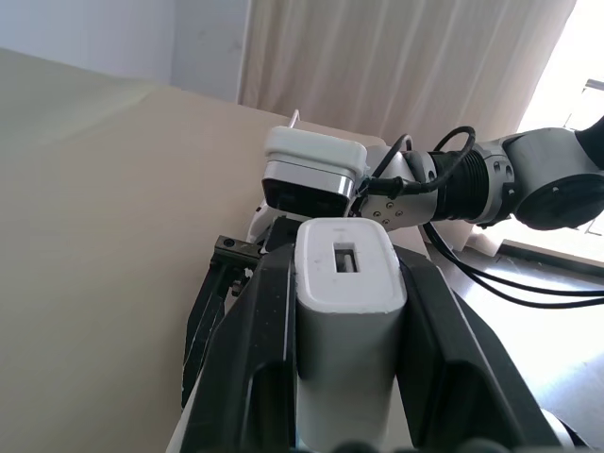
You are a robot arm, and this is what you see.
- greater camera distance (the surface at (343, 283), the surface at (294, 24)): The surface at (294, 24)
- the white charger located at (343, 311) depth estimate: 2.7in
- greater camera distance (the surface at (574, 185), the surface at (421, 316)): The surface at (574, 185)
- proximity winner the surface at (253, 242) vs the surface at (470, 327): The surface at (470, 327)
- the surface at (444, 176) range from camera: 10.1in
